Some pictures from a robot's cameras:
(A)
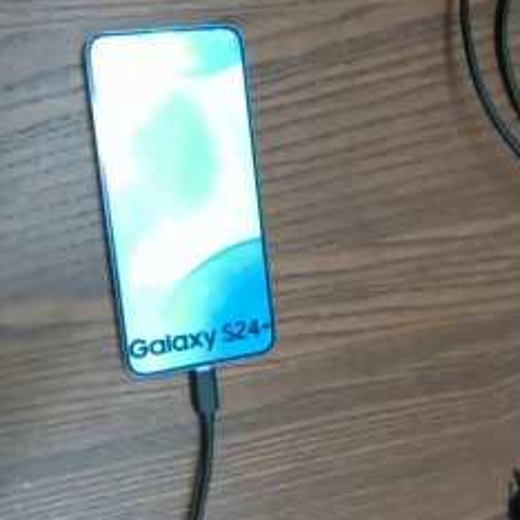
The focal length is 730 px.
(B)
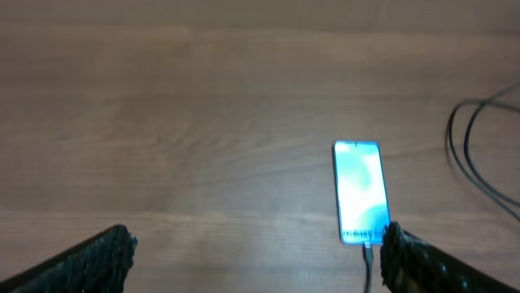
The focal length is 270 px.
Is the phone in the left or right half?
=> right
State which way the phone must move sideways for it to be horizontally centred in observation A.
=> right
